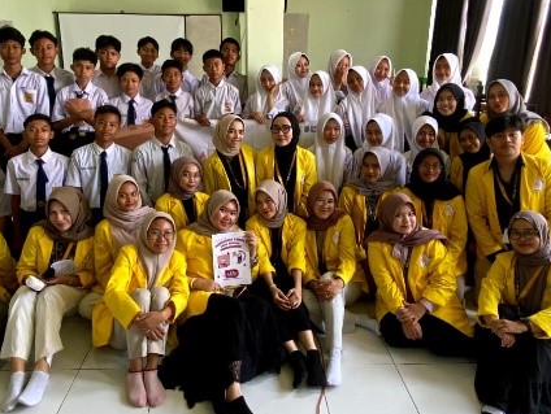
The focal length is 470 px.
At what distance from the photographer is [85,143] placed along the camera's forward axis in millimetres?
3325

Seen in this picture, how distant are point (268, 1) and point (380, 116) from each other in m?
1.76

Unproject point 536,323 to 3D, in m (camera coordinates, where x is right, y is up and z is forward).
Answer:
(1.16, -0.51, 2.18)

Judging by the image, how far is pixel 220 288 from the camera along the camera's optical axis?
2.53 meters

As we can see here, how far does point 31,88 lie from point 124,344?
2157 mm

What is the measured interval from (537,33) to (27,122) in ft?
18.6

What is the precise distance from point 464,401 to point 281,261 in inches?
44.2

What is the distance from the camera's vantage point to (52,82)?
3.57 m

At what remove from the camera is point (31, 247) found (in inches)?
100

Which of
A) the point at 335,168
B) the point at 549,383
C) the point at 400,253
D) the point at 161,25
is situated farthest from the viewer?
the point at 161,25

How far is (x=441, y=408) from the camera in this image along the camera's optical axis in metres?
2.24

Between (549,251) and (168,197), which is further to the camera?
(168,197)

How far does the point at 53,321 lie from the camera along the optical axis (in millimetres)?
2360

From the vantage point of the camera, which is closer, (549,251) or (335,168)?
(549,251)

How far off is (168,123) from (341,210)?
121 cm

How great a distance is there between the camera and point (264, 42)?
4.24 metres

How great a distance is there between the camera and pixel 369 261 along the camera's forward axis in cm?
268

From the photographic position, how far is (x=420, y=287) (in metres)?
2.64

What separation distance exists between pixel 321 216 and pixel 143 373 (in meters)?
1.26

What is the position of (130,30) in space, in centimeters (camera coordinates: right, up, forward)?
(-253, 309, 787)

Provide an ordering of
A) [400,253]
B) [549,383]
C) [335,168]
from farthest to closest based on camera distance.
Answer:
[335,168], [400,253], [549,383]

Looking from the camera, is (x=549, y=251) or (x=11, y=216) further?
(x=11, y=216)

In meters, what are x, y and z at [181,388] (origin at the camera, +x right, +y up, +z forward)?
(-0.45, -0.86, 2.29)
